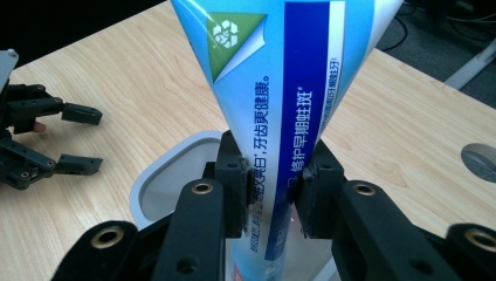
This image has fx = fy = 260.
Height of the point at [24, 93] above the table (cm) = 6.5
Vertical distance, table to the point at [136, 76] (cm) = 0.0
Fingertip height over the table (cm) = 15.5
